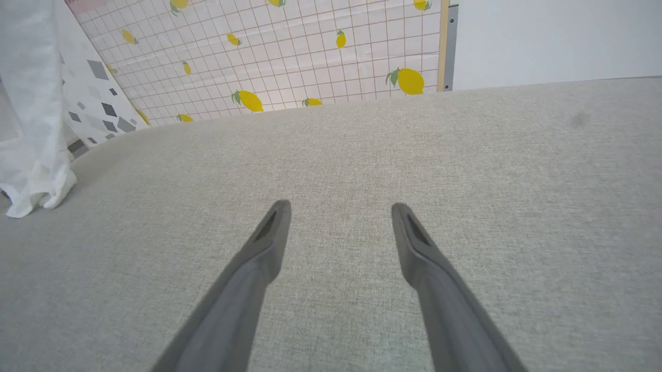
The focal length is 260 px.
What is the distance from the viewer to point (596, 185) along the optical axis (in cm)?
17.3

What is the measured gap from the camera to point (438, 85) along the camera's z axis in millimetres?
812

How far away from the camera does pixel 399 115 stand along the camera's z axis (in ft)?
1.021

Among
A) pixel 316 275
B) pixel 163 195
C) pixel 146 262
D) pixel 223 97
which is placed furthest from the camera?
pixel 223 97

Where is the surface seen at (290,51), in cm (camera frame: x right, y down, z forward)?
(-13.2, -43.5, 82.9)

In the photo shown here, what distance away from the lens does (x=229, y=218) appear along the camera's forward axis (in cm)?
21.9

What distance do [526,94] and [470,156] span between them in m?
0.171

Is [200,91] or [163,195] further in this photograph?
[200,91]

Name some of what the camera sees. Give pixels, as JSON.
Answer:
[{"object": "shirt", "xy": [30, 103]}]

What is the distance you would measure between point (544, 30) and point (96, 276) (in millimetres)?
1217

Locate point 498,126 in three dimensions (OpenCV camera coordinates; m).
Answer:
(0.166, -0.057, 0.250)

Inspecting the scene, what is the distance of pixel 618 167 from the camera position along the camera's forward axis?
18.2 cm

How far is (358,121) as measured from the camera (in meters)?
0.316

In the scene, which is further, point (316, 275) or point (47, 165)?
point (47, 165)

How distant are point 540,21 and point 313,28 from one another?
72.7 cm

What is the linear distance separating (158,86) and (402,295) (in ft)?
4.027

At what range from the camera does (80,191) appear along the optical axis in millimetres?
318

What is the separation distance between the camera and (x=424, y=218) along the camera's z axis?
0.179m
